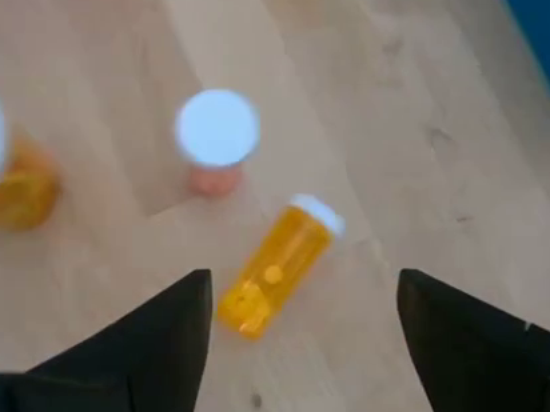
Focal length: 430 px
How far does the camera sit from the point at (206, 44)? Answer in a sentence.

It's 20.6 cm away.

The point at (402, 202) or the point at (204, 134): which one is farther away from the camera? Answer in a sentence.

The point at (402, 202) is farther.

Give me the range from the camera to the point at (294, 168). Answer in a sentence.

I'd say 20.3 cm.

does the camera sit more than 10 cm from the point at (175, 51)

Yes

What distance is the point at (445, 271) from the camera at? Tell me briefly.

Close to 20.7 cm.

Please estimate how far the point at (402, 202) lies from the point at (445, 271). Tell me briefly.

roughly 3.9 cm

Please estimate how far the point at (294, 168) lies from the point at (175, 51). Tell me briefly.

Estimated: 7.9 cm.

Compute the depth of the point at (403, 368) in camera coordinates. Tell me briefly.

Depth: 19.5 cm.

